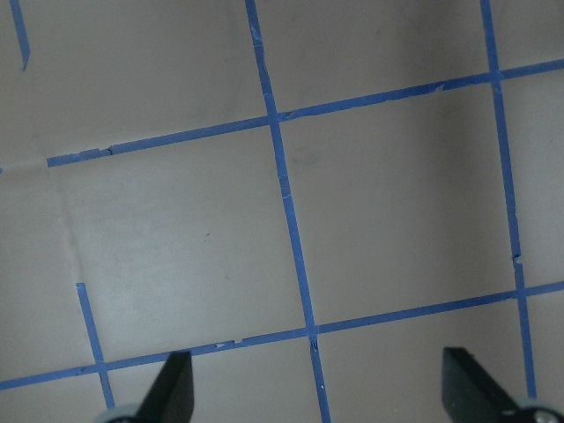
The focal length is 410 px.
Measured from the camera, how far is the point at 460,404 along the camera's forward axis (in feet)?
0.422

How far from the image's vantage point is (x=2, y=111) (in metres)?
0.439

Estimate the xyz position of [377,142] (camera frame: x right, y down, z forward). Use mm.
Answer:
(100, -74, 439)

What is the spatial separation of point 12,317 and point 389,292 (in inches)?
16.90

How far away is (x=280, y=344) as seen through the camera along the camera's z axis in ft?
1.534

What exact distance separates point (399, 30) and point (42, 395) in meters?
0.573

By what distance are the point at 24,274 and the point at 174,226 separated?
18.0 centimetres

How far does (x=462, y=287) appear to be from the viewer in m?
0.457

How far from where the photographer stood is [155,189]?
17.63 inches

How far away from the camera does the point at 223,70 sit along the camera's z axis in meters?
0.432

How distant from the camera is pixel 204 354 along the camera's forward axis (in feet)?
1.543

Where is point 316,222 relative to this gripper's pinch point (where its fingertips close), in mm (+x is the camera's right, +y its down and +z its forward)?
(24, -46, 290)

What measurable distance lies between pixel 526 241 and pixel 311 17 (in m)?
0.335

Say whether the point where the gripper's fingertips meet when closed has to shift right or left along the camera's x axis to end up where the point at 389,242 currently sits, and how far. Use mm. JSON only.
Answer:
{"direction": "right", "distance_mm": 105}

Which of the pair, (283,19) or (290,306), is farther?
(290,306)

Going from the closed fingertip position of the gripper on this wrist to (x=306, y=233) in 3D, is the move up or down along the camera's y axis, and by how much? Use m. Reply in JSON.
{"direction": "up", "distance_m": 0.033}

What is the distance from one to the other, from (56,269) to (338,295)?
31.8 centimetres

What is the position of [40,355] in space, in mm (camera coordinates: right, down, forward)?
(-282, 167, 472)

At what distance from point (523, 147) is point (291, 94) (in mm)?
254

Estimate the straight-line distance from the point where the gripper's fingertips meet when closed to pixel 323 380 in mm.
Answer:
343

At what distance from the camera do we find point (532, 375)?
0.469 meters

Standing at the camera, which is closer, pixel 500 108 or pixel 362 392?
pixel 500 108

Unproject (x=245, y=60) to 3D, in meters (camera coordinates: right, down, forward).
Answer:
(-0.040, -0.159, 0.430)

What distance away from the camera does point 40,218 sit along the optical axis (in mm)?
453
